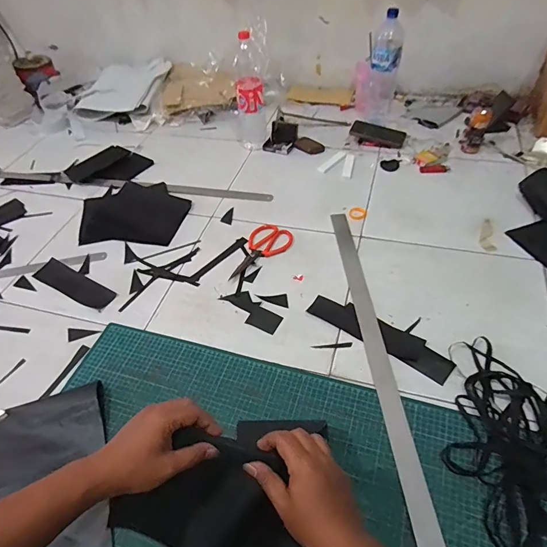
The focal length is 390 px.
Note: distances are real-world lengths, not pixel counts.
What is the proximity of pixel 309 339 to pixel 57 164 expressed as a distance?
109.8 cm

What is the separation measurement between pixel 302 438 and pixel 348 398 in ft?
0.945

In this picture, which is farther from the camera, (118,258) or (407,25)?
(407,25)

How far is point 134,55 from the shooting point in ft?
5.580

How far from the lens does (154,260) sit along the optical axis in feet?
3.200

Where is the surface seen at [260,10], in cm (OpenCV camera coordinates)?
(-5.0, -94.2, 148.5)

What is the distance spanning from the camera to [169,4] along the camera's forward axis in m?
1.561

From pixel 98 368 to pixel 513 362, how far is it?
78.6cm

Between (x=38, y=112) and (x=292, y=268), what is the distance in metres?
1.365

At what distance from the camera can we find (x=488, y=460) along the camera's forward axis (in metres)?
0.591

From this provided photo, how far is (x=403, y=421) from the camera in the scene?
63.6 centimetres

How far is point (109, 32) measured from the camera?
1.669 m

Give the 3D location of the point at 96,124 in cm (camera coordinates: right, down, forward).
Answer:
(-67.4, -55.7, 150.6)

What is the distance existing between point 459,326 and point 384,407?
0.780 feet

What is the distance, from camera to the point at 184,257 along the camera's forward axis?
974 mm

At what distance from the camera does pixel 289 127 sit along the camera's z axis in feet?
4.356

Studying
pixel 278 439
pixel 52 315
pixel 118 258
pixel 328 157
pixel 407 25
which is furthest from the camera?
pixel 407 25

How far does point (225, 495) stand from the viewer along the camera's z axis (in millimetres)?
430

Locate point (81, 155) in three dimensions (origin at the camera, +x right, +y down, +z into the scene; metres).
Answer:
(-0.674, -0.406, 1.375)

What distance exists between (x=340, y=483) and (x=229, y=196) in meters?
0.902

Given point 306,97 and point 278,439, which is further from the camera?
point 306,97

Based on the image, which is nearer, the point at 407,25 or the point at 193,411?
the point at 193,411

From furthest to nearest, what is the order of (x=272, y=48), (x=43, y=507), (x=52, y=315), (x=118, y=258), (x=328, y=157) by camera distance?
(x=272, y=48), (x=328, y=157), (x=118, y=258), (x=52, y=315), (x=43, y=507)
